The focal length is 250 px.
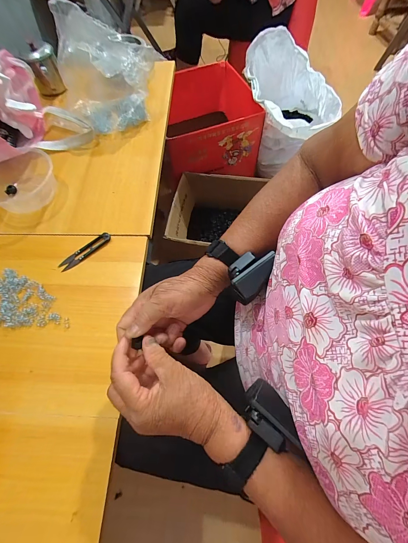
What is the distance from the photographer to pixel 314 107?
896mm

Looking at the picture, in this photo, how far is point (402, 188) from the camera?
159 mm

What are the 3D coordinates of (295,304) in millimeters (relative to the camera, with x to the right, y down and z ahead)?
(83, 30, 227)

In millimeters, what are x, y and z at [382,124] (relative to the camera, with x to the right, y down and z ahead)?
(138, -113, 192)

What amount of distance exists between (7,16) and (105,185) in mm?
951

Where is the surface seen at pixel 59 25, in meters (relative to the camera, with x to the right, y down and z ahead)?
(-0.291, -0.497, 0.505)

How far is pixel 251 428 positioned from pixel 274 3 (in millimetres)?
1502

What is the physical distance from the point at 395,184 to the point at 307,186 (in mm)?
139

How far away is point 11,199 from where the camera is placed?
51.0 centimetres

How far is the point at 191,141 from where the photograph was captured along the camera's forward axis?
2.713 ft

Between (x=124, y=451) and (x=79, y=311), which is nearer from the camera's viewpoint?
(x=124, y=451)

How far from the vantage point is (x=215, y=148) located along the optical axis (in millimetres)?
880

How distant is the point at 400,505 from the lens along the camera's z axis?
0.144 m

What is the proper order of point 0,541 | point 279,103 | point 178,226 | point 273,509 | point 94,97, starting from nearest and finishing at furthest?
point 273,509, point 0,541, point 94,97, point 178,226, point 279,103

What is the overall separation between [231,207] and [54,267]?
2.498 ft

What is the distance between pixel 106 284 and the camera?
432 millimetres

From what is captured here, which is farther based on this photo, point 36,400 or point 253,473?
point 36,400

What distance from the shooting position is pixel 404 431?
141 millimetres

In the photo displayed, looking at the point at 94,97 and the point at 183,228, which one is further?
the point at 183,228

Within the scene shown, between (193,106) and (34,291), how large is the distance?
108.7 cm

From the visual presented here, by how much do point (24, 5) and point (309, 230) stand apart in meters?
1.366

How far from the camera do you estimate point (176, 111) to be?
1.156m

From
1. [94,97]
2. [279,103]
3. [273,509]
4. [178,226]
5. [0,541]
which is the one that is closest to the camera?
[273,509]
